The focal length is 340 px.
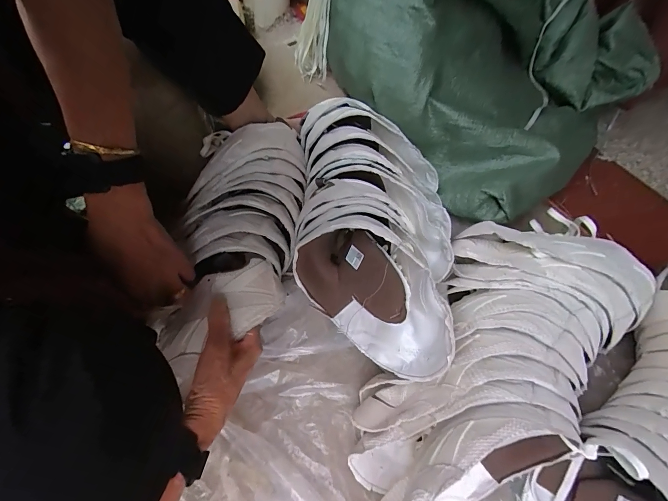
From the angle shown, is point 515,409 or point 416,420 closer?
point 515,409

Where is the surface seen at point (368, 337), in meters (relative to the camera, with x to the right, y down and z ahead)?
(0.045, 0.114, 0.441)

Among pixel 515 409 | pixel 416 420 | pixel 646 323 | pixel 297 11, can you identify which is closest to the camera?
pixel 515 409

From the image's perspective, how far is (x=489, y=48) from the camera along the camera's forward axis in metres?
0.636

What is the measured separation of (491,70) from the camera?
0.680m

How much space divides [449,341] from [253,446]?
10.88 inches

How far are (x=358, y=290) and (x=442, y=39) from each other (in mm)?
478

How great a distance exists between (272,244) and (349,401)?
0.790 feet

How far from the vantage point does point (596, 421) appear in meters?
0.372

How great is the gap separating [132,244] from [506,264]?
0.430 metres

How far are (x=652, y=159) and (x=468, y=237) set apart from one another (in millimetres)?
535

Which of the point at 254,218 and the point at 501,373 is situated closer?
the point at 501,373

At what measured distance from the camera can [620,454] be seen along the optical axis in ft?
0.975

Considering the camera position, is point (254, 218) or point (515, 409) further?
point (254, 218)

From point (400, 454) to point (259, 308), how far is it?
0.261 meters

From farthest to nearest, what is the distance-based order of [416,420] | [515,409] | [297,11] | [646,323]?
[297,11] > [646,323] > [416,420] > [515,409]

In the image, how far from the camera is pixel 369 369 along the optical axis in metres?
0.476

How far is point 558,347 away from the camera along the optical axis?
0.363m

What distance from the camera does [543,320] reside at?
0.376 m

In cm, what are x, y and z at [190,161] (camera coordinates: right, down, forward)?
(-22.3, -13.9, 52.5)

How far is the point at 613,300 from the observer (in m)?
0.393

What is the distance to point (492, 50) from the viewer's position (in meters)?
0.644

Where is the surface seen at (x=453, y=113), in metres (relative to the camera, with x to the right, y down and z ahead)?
(0.195, -0.224, 0.554)
